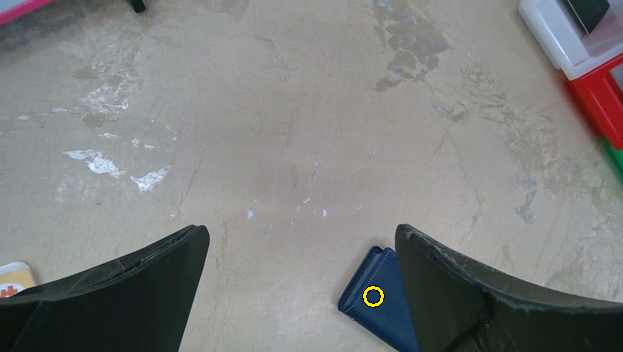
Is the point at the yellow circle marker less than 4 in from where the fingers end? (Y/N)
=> N
